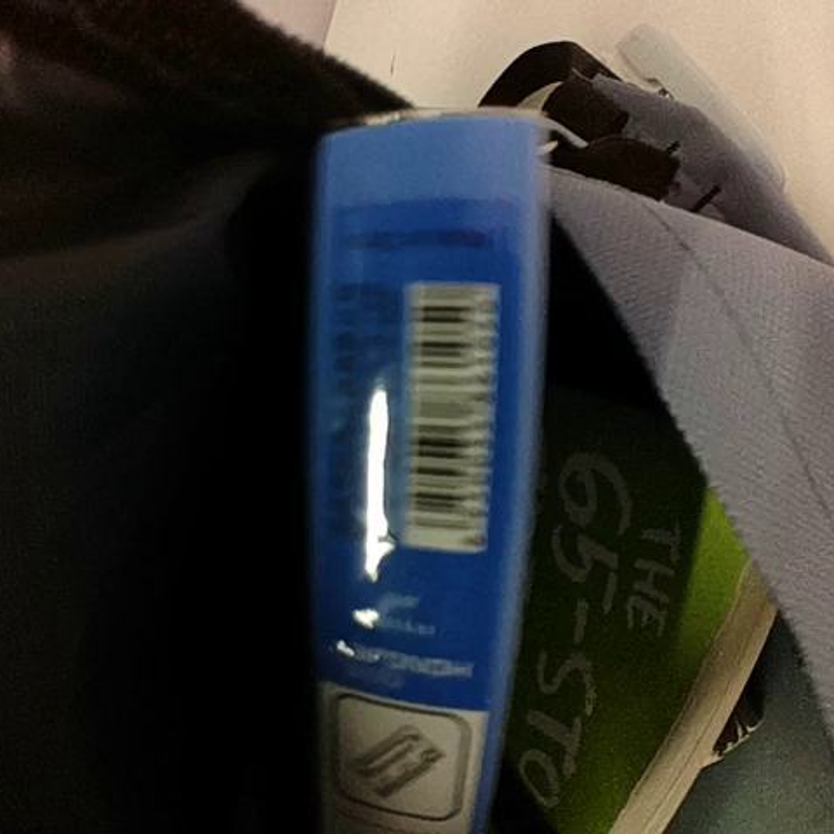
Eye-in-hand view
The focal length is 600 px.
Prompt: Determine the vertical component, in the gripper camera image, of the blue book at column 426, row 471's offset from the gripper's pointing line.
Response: up by 5.7 cm

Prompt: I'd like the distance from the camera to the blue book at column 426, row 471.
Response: approx. 5.9 cm

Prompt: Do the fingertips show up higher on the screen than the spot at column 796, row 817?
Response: yes

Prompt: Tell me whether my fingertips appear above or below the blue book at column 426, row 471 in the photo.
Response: below

